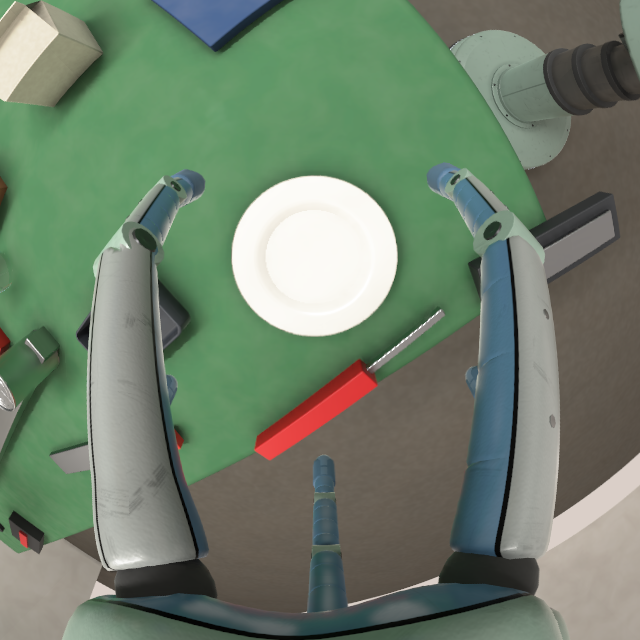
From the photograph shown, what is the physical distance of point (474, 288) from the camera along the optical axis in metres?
0.332

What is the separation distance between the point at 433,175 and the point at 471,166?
202 mm

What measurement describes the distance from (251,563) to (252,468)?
1.349 metres

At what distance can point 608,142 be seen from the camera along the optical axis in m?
0.868

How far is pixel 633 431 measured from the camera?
165.3 cm

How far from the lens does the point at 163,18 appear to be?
20.2 centimetres

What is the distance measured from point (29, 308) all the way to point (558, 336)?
1.798m

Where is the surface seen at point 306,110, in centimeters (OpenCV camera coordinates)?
(-1.2, -19.3, 25.7)

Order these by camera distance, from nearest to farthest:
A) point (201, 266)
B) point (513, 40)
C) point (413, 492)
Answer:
point (201, 266)
point (513, 40)
point (413, 492)

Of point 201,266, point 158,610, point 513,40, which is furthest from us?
point 513,40

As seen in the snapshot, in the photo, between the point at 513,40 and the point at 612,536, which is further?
the point at 612,536

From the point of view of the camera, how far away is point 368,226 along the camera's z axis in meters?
0.292

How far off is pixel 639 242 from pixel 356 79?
1.784 metres

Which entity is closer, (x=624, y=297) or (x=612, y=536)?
(x=624, y=297)

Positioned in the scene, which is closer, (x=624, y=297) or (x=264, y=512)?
(x=624, y=297)

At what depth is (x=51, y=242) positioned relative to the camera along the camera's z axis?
297 mm

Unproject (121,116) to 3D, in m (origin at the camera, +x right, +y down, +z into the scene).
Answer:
(-0.205, -0.210, 0.246)

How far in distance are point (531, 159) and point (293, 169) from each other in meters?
0.820

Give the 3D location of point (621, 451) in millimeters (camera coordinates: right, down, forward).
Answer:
(2549, 1112, 1747)

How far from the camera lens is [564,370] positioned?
4.396ft

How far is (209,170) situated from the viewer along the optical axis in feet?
0.912

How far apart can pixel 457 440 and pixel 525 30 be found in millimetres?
1900

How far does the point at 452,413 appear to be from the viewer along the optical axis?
141.4 centimetres
